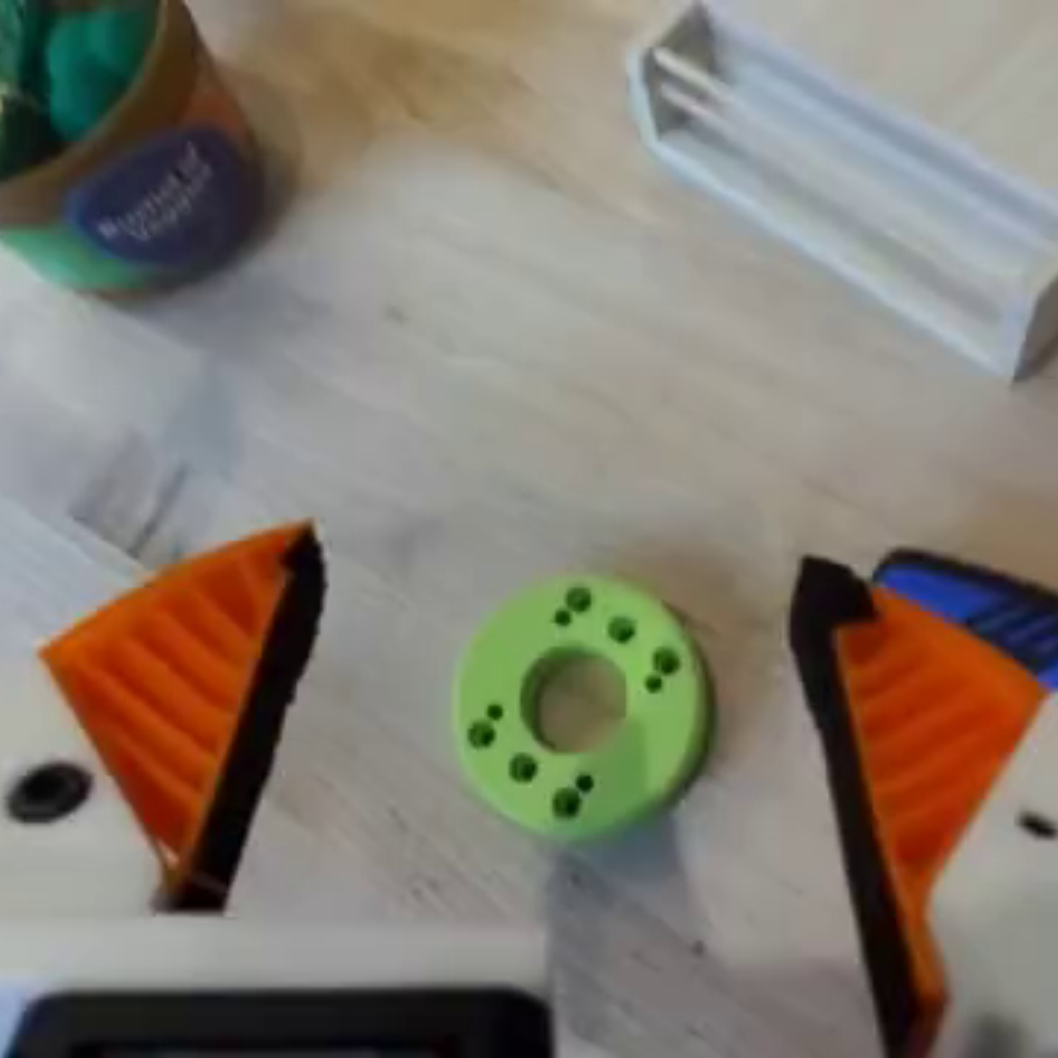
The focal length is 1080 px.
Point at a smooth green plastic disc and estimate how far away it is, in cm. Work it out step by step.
Location: (568, 794)
Edges: (461, 758), (698, 653)
Size in the image = √((698 − 461)² + (758 − 653)²) = 259 px
True size ≈ 8.9 cm
Distance = focal length × true size / size in the image = 1080 × 8.9 / 259 = 37.1 cm
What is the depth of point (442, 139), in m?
0.49
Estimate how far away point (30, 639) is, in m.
0.46
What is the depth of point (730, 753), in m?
0.37
